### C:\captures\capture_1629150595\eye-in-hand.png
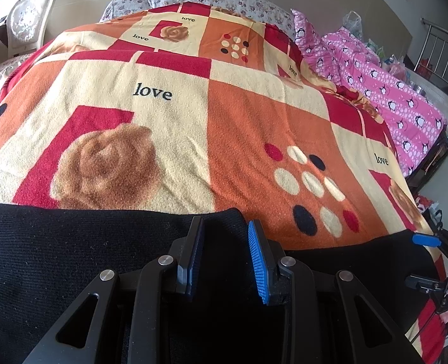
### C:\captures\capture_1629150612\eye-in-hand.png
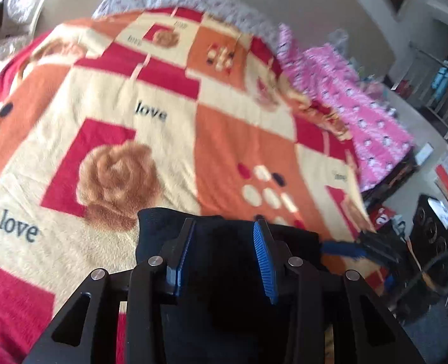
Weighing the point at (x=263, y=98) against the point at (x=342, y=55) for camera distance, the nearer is the point at (x=263, y=98).
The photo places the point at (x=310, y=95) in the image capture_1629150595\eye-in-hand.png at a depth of 35 cm.
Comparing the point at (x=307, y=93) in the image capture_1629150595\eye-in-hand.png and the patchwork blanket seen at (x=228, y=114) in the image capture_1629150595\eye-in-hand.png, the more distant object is the point at (x=307, y=93) in the image capture_1629150595\eye-in-hand.png.
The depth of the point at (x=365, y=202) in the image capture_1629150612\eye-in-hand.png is 147 cm.
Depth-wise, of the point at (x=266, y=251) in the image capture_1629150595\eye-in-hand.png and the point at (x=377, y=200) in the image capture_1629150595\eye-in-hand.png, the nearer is the point at (x=266, y=251) in the image capture_1629150595\eye-in-hand.png.
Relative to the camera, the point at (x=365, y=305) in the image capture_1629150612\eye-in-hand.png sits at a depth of 5 cm.
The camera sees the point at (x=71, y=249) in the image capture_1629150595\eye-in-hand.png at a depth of 8 cm.
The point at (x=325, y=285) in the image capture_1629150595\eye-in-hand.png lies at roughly 7 cm from the camera.
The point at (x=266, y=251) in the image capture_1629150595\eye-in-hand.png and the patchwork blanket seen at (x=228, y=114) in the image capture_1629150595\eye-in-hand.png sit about 21 cm from each other.
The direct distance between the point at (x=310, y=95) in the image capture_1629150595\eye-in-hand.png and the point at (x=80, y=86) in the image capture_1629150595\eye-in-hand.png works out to 41 cm.
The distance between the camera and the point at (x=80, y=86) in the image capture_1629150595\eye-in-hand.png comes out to 20 cm.
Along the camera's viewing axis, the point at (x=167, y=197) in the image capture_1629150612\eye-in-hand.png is 22 cm out.
